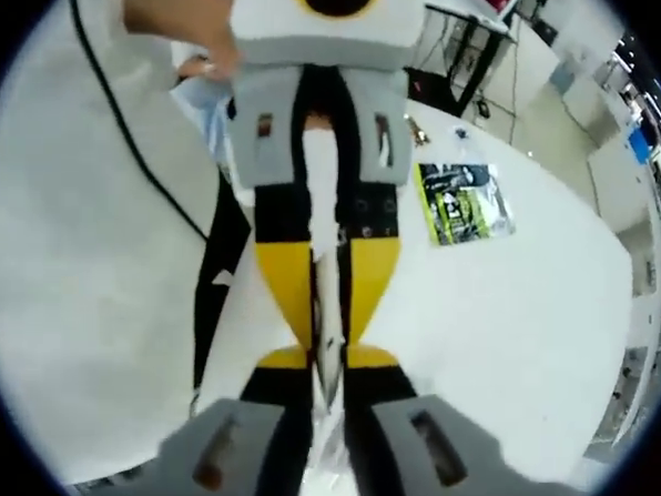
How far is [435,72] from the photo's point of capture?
1.204 m

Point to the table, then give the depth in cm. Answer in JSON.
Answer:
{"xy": [494, 332], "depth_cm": 23.9}

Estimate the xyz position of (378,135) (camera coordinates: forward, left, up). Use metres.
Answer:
(0.086, -0.020, 0.046)

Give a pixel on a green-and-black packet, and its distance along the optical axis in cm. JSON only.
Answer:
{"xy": [463, 201], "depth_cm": 27.8}

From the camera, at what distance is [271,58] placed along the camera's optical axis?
0.225ft

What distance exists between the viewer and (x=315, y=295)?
0.088m

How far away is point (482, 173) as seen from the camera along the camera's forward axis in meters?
0.289

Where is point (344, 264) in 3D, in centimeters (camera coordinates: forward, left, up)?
(9.1, -0.5, -0.7)

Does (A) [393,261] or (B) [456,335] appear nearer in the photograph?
(A) [393,261]

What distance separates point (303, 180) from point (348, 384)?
0.078 metres

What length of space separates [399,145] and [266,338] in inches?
9.25

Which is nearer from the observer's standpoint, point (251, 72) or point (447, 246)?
point (251, 72)

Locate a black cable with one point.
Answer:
(139, 155)

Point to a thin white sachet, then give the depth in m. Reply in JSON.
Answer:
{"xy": [322, 188], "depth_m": 0.281}

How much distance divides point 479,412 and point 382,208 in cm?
33.6

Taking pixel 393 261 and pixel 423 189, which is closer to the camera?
pixel 393 261

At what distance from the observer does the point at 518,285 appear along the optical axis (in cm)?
25.2

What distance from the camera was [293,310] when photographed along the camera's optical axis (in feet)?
0.281

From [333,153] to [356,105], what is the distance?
0.724 ft

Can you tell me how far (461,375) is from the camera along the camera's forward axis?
0.749ft

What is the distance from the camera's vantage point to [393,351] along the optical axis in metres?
0.239
